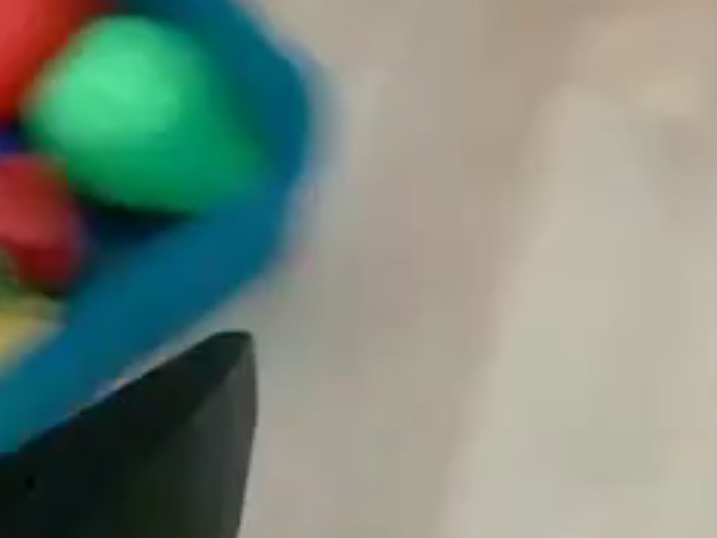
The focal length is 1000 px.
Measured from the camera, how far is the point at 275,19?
313 mm

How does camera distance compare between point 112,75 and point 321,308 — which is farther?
point 321,308

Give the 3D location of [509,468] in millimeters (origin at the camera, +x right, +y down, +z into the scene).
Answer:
(39, 51, 259)

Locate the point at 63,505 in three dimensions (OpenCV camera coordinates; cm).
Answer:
(-1.9, 1.6, 6.9)

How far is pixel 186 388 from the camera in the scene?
0.090 metres

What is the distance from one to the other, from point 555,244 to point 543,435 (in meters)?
0.055

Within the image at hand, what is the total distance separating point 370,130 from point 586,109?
0.067 metres

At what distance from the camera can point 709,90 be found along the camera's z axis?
11.91 inches

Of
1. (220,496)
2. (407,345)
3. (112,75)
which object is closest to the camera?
(220,496)

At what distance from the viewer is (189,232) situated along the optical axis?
22.2cm

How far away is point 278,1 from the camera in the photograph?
12.41 inches

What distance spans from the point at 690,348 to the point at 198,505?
211 millimetres

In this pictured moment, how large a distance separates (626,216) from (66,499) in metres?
0.240

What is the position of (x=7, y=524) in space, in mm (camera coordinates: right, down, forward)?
(-22, 16, 66)

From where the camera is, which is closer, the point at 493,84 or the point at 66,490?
the point at 66,490

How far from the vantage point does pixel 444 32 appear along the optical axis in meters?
0.311

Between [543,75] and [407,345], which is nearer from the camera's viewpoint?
[407,345]

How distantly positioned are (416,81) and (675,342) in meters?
0.109

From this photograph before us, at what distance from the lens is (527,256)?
0.924 ft

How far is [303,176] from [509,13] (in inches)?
4.58

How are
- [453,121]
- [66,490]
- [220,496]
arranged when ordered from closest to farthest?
1. [66,490]
2. [220,496]
3. [453,121]

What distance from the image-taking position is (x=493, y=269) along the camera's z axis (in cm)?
28.0

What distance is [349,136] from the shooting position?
29.6 cm
